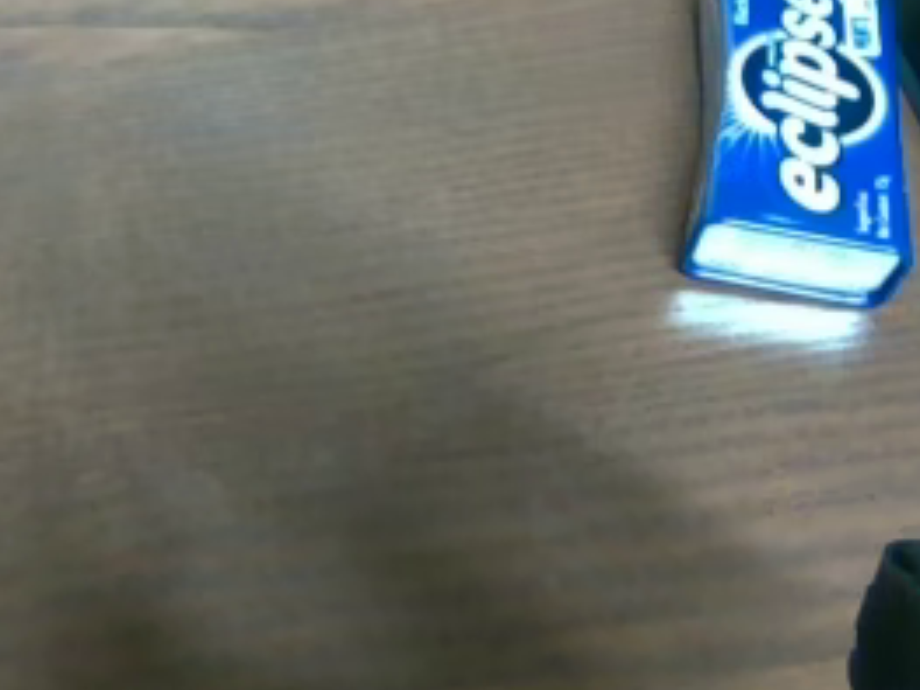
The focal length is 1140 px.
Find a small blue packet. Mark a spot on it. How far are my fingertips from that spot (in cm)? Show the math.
Where the fingertips would meet: pixel (313, 600), depth ≈ 9.5 cm
Small blue packet: pixel (799, 225), depth ≈ 21.0 cm
Forward = object depth - fingertip depth = 21.0 - 9.5 = 11.5 cm
Right of the fingertips ≈ 8.9 cm
Down from the fingertips ≈ -2.9 cm
Total distance = √(forward² + right² + down²) = √(11.5² + 8.9² + (-2.9)²) = 14.8 cm
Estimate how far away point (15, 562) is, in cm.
20.4
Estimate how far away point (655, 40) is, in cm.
27.1
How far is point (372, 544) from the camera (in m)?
0.20
